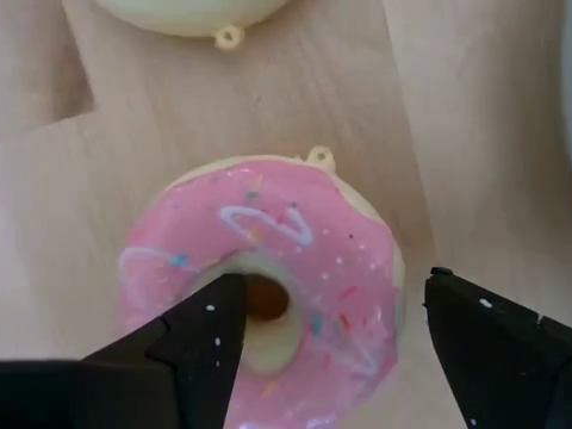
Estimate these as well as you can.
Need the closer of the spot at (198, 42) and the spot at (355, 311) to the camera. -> The spot at (355, 311)
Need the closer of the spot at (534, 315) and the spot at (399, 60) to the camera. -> The spot at (534, 315)
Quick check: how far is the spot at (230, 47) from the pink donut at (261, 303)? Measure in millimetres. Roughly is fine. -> Roughly 71 millimeters
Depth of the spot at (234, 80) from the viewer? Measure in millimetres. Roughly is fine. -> Roughly 120 millimeters
